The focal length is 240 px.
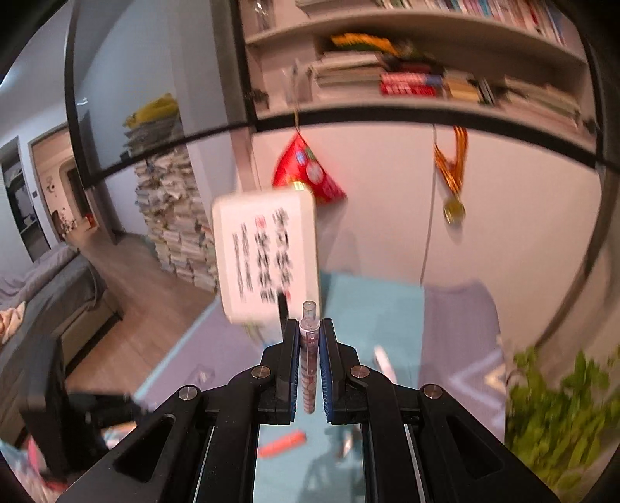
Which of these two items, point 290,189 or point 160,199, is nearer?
point 290,189

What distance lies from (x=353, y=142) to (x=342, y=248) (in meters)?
0.325

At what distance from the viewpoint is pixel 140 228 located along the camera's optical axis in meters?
2.208

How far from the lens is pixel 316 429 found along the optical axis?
26.3 centimetres

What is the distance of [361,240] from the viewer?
2.242ft

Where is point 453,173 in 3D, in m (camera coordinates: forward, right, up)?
(0.445, 0.335, 0.209)

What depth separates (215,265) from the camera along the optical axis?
117.5 cm

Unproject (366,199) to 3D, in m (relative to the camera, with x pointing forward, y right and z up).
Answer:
(0.602, 0.154, 0.171)

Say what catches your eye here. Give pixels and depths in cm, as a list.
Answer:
- patterned pen [309, 364]: 11.3 cm

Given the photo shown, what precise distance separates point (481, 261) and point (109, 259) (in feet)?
10.288

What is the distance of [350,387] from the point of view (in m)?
0.074

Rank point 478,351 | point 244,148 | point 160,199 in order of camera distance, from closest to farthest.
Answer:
point 478,351 → point 244,148 → point 160,199

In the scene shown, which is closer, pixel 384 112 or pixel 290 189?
pixel 290 189

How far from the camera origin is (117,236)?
256.5 cm

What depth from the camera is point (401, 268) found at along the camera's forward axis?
0.673 m

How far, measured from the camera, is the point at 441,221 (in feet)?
1.765

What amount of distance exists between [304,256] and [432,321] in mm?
258

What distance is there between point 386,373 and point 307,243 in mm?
237
